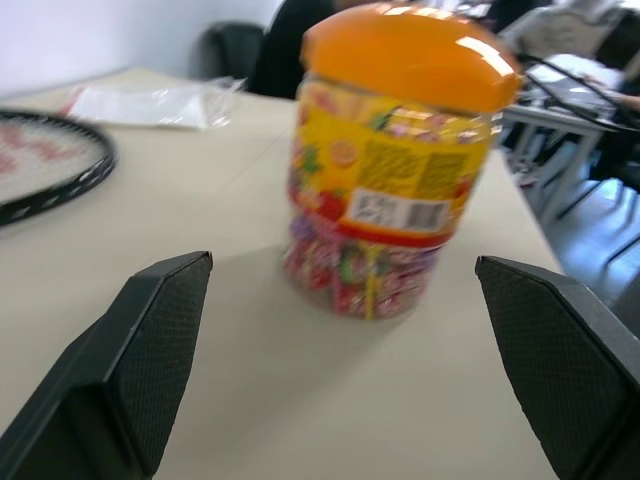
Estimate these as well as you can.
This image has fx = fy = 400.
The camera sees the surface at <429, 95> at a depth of 189 millimetres.
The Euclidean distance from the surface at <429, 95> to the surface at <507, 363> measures 142 millimetres.
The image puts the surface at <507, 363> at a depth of 86 millimetres.
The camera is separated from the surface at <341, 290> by 260 millimetres.
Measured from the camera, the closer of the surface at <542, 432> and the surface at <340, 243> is the surface at <542, 432>.
